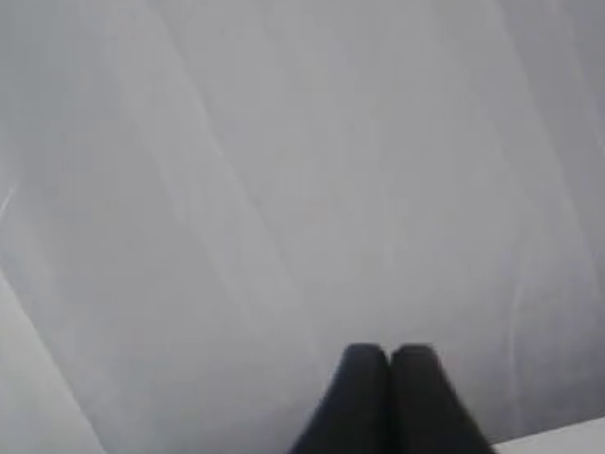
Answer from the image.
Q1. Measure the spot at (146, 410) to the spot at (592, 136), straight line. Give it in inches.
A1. 17.7 inches.

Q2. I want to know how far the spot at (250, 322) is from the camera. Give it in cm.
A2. 69.1 centimetres.

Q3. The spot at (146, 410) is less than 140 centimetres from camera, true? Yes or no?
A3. Yes.

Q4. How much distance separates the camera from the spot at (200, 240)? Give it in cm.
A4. 66.8 centimetres.

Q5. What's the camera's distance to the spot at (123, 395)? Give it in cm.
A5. 73.9 centimetres.

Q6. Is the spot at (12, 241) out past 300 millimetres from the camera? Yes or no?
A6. Yes.

